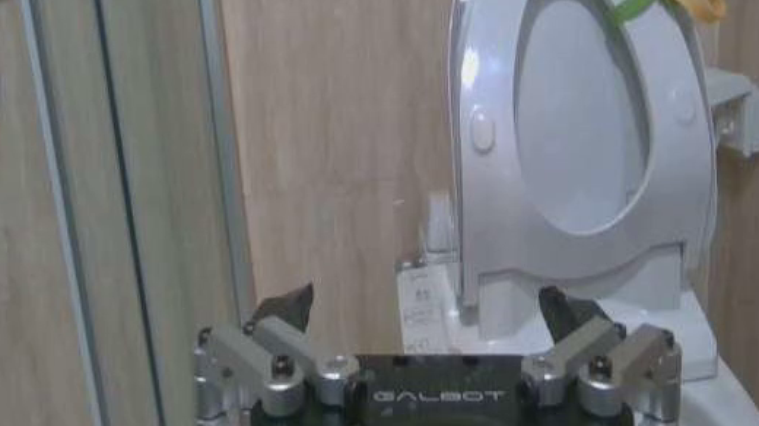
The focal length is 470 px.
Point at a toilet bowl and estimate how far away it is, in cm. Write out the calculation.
Pixel: (584, 193)
Opposite edges: (424, 247), (713, 176)
Size in the image = √((713 − 424)² + (247 − 176)²) = 298 px
True size ≈ 46.6 cm
Distance = focal length × true size / size in the image = 470 × 46.6 / 298 = 73.5 cm
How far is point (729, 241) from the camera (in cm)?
109.1
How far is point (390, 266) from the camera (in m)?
1.05
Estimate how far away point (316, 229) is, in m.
1.03
